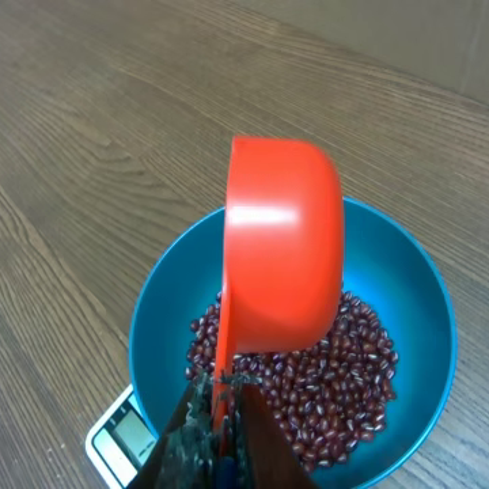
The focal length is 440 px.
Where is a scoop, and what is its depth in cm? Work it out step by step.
Location: (284, 198)
Endpoints: (222, 282), (340, 290)
Apparent span = √((340 − 222)² + (290 − 282)²) = 118 px
Real span ≈ 2.9 cm
Depth = focal length × real span / apparent span = 440 × 2.9 / 118 = 10.8 cm
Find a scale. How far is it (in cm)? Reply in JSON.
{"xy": [121, 440], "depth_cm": 29.8}
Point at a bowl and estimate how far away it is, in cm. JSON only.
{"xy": [393, 277], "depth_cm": 25.8}
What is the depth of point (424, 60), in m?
0.418
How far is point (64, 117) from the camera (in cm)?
53.4
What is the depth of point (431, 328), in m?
0.227
